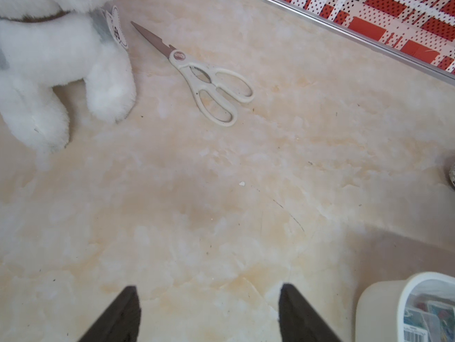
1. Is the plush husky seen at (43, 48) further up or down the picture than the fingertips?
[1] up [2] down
[1]
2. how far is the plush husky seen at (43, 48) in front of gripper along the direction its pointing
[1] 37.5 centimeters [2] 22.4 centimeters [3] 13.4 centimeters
[3]
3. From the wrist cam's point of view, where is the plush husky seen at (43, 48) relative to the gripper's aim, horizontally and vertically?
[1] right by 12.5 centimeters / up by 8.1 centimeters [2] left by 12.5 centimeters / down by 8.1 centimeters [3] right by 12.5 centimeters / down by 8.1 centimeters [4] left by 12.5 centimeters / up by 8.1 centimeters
[4]
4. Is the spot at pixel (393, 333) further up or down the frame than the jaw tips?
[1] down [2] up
[1]
